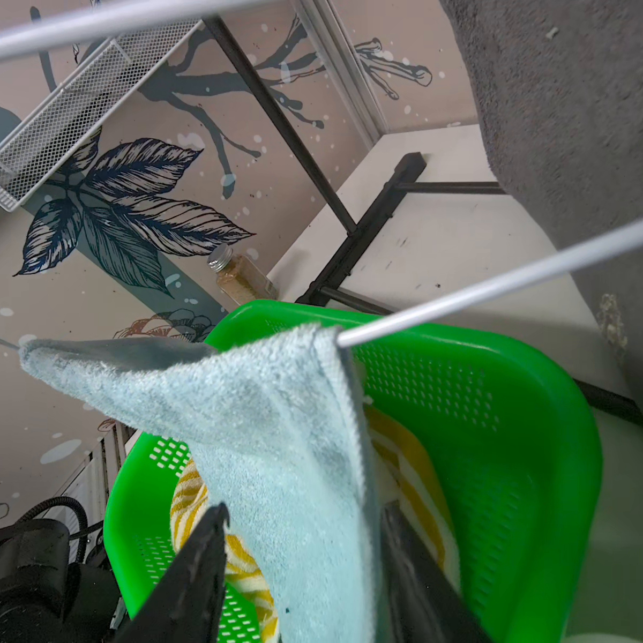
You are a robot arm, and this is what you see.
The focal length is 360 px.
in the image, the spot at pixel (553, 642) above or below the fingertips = below
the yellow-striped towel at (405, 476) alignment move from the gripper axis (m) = right 0.08; down 0.13
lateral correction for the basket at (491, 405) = right
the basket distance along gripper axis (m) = 0.13
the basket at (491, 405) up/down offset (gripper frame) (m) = down 0.07
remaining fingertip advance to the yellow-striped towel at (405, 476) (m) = 0.13
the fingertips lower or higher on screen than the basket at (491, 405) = lower
